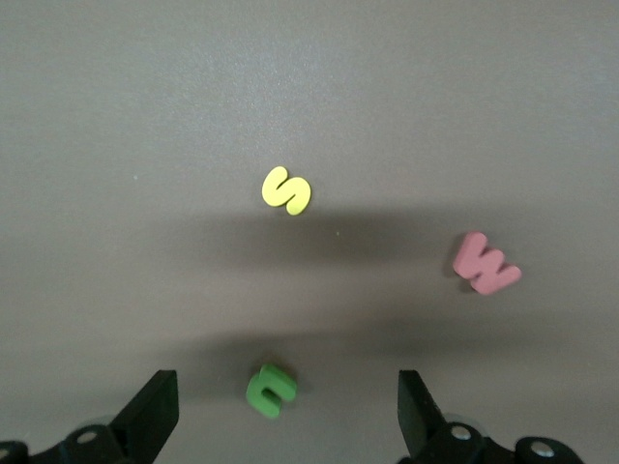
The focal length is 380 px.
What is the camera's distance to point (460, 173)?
19.7 centimetres

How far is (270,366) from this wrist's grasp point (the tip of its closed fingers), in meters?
0.05

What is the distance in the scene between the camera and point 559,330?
21.6 centimetres

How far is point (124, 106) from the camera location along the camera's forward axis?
0.19m

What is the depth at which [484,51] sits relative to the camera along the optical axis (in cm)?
18.7

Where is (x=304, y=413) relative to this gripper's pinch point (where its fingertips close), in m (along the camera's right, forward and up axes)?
(0.005, 0.055, -0.042)

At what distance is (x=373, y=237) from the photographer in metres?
0.20

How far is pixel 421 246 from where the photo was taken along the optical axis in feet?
0.67

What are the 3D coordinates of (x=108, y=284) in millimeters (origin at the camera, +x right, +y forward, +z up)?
(-110, 201, -26)

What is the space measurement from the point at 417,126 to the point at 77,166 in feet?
0.57

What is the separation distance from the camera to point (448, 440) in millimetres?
101

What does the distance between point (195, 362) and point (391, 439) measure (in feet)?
0.41

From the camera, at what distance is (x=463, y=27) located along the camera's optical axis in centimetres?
18.4

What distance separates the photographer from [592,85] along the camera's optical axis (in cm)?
19.2

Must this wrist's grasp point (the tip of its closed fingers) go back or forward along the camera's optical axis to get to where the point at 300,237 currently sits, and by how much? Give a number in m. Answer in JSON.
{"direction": "forward", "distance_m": 0.036}

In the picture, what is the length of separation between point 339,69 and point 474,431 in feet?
0.54

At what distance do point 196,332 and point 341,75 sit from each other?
15.6 cm

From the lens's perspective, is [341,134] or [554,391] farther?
[554,391]

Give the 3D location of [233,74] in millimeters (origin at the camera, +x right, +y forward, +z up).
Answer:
(-39, 185, 80)

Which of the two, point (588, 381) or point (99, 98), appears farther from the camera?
point (588, 381)

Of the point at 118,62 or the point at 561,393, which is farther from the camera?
the point at 561,393

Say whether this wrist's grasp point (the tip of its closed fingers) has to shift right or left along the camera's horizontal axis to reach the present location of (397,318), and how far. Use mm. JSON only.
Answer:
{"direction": "right", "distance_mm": 58}

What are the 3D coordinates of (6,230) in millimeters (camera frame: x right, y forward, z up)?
(-160, 194, 3)

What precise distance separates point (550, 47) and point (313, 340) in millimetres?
197

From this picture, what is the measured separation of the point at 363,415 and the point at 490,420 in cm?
7.9
